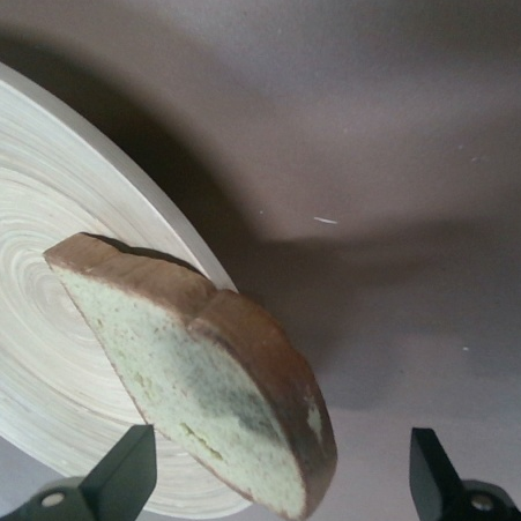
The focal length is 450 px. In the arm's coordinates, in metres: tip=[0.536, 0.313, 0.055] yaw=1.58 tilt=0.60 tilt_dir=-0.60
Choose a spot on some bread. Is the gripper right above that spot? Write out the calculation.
Bread: pixel (210, 370)
Spot straight below the gripper: (287, 439)
Error right in the image ≈ -0.027 m
Error up in the image ≈ 0.027 m
Image right, in the arm's axes = (cos(yaw), sin(yaw)) = (cos(1.58), sin(1.58)) = (-0.009, 1.000)
Image up, in the arm's axes = (-sin(yaw), cos(yaw)) = (-1.000, -0.009)
Move = error right × image right + error up × image up = -0.027 × (-0.009, 1.000) + 0.027 × (-1.000, -0.009) = (-0.027, -0.027) m
Goal = tip + move = (0.536, 0.313) + (-0.027, -0.027) = (0.509, 0.286) m
Length of the move = √((-0.027)² + (-0.027)²) = 0.038 m
Lined up (within 0.02 m)? 0.038 ≥ 0.02, so no
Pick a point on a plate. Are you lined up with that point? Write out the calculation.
Plate: pixel (35, 177)
Spot straight below the gripper: (287, 439)
Error right in the image ≈ -0.143 m
Error up in the image ≈ 0.064 m
Image right, in the arm's axes = (cos(yaw), sin(yaw)) = (cos(1.58), sin(1.58)) = (-0.009, 1.000)
Image up, in the arm's axes = (-sin(yaw), cos(yaw)) = (-1.000, -0.009)
Move = error right × image right + error up × image up = -0.143 × (-0.009, 1.000) + 0.064 × (-1.000, -0.009) = (-0.063, -0.144) m
Goal = tip + move = (0.536, 0.313) + (-0.063, -0.144) = (0.473, 0.169) m
Length of the move = √((-0.063)² + (-0.144)²) = 0.157 m
Lined up (within 0.02 m)? 0.157 ≥ 0.02, so no
